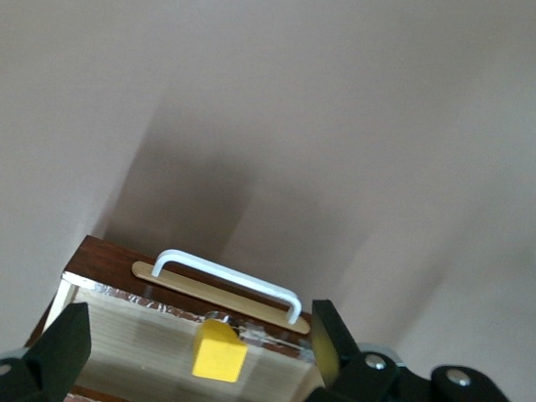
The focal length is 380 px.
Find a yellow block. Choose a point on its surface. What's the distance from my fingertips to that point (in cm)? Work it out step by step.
Where the fingertips would meet: at (201, 306), depth: about 16.4 cm
Yellow block: at (220, 352), depth: about 38.6 cm
Forward = object depth - fingertip depth = 38.6 - 16.4 = 22.2 cm
Right of the fingertips: about 0.5 cm
Down from the fingertips: about 12.9 cm
Total distance = sqrt(forward^2 + right^2 + down^2) = sqrt(22.2^2 + 0.5^2 + 12.9^2) = 25.7 cm
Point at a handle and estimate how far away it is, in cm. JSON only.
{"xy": [191, 261], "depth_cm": 38.1}
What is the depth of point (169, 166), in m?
0.505
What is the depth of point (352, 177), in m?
0.523
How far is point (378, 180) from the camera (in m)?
0.526
